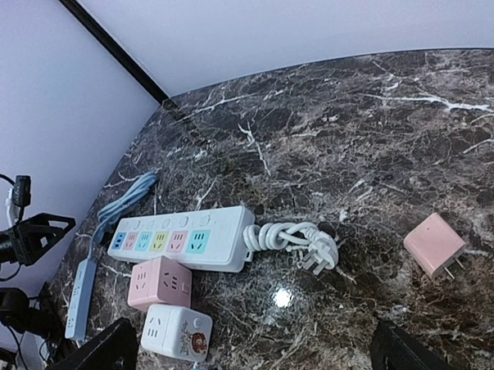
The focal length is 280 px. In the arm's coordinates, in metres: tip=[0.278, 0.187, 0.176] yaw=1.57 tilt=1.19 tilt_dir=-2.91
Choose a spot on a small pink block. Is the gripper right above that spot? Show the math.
Small pink block: pixel (432, 243)
Where the gripper would land: (353, 361)
Error right in the picture ≈ 0.091 m
Error up in the picture ≈ 0.079 m
Picture right, in the arm's axes = (cos(yaw), sin(yaw)) = (cos(1.57), sin(1.57)) = (0.001, 1.000)
Picture up, in the arm's axes = (-sin(yaw), cos(yaw)) = (-1.000, 0.001)
Move = error right · picture right + error up · picture up = 0.091 · (0.001, 1.000) + 0.079 · (-1.000, 0.001) = (-0.079, 0.091) m
Goal = tip + move = (0.278, 0.187) + (-0.079, 0.091) = (0.199, 0.278) m
Distance to move = √((-0.079)² + 0.091²) = 0.121 m
Lined up (within 0.02 m)? 0.121 ≥ 0.02, so no
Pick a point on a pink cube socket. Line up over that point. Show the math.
Pink cube socket: pixel (160, 282)
Where the gripper would land: (353, 361)
Error right in the picture ≈ -0.196 m
Error up in the picture ≈ 0.100 m
Picture right, in the arm's axes = (cos(yaw), sin(yaw)) = (cos(1.57), sin(1.57)) = (0.001, 1.000)
Picture up, in the arm's axes = (-sin(yaw), cos(yaw)) = (-1.000, 0.001)
Move = error right · picture right + error up · picture up = -0.196 · (0.001, 1.000) + 0.100 · (-1.000, 0.001) = (-0.100, -0.196) m
Goal = tip + move = (0.278, 0.187) + (-0.100, -0.196) = (0.178, -0.009) m
Distance to move = √((-0.100)² + (-0.196)²) = 0.220 m
Lined up before the move (within 0.02 m)? 0.220 ≥ 0.02, so no
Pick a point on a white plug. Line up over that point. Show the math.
White plug: pixel (177, 331)
Where the gripper would land: (353, 361)
Error right in the picture ≈ -0.159 m
Error up in the picture ≈ 0.037 m
Picture right, in the arm's axes = (cos(yaw), sin(yaw)) = (cos(1.57), sin(1.57)) = (0.001, 1.000)
Picture up, in the arm's axes = (-sin(yaw), cos(yaw)) = (-1.000, 0.001)
Move = error right · picture right + error up · picture up = -0.159 · (0.001, 1.000) + 0.037 · (-1.000, 0.001) = (-0.037, -0.159) m
Goal = tip + move = (0.278, 0.187) + (-0.037, -0.159) = (0.241, 0.028) m
Distance to move = √((-0.037)² + (-0.159)²) = 0.163 m
Lined up before the move (within 0.02 m)? 0.163 ≥ 0.02, so no
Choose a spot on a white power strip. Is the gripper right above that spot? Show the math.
White power strip: pixel (202, 239)
Where the gripper would land: (353, 361)
Error right in the picture ≈ -0.157 m
Error up in the picture ≈ 0.161 m
Picture right, in the arm's axes = (cos(yaw), sin(yaw)) = (cos(1.57), sin(1.57)) = (0.001, 1.000)
Picture up, in the arm's axes = (-sin(yaw), cos(yaw)) = (-1.000, 0.001)
Move = error right · picture right + error up · picture up = -0.157 · (0.001, 1.000) + 0.161 · (-1.000, 0.001) = (-0.161, -0.157) m
Goal = tip + move = (0.278, 0.187) + (-0.161, -0.157) = (0.117, 0.030) m
Distance to move = √((-0.161)² + (-0.157)²) = 0.225 m
Lined up (within 0.02 m)? 0.225 ≥ 0.02, so no
